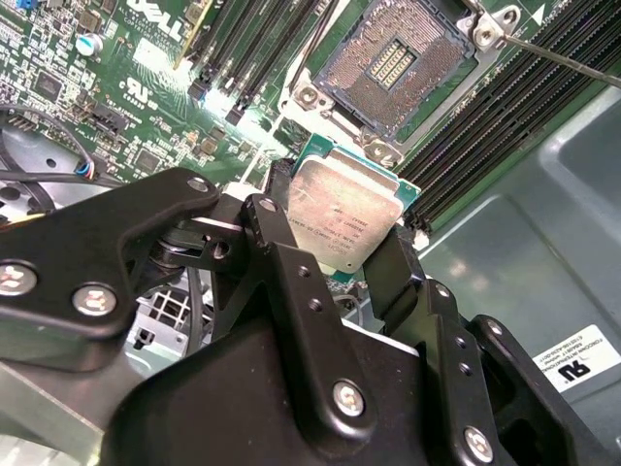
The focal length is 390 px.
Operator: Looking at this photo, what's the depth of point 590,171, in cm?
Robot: Somewhere near 17.6 cm.
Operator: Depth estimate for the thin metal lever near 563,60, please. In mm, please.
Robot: About 136 mm from the camera.
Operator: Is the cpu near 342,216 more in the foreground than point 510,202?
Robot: Yes.
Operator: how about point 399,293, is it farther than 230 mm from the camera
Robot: No.
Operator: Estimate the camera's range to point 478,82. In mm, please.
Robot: I'd say 186 mm.
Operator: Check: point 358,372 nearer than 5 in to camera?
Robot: Yes.
